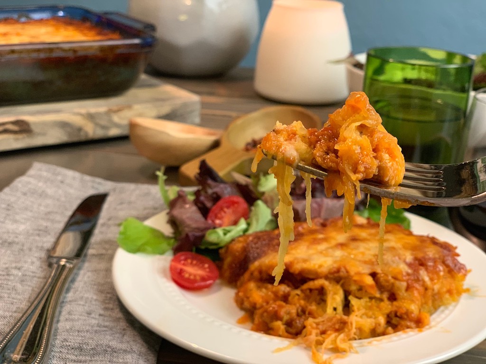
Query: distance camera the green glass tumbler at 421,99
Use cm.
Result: 61.5
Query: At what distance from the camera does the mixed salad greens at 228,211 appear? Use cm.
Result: 58.8
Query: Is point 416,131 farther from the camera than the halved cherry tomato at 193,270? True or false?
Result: True
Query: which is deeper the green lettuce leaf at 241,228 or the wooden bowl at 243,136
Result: wooden bowl
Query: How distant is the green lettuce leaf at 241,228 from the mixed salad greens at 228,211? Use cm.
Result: 2.3
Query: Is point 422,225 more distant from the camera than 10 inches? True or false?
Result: True
